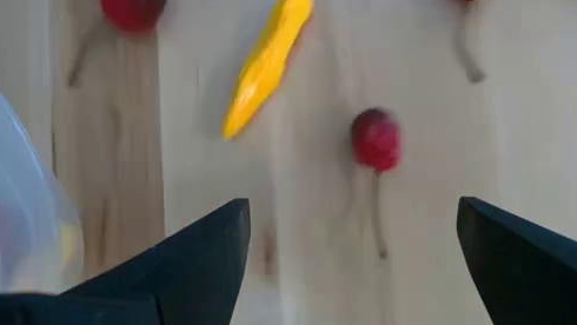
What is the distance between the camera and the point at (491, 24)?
5.8 inches or so.

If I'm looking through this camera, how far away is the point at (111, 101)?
About 6.2 inches.

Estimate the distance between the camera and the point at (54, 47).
6.3 inches.

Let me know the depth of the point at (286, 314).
The depth is 5.9 inches.

